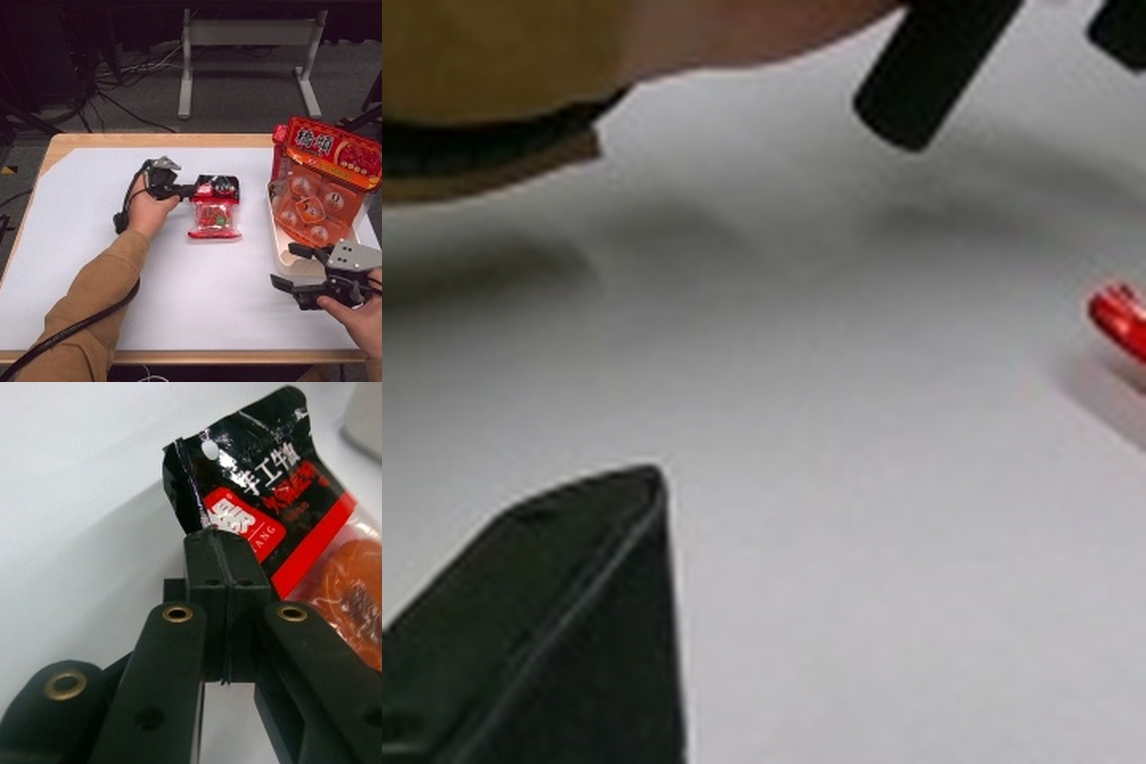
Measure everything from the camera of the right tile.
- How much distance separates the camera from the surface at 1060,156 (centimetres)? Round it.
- 40 centimetres
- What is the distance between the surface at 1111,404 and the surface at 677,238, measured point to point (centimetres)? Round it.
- 14 centimetres
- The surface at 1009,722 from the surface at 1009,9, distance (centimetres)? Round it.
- 19 centimetres
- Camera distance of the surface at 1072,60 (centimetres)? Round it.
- 45 centimetres
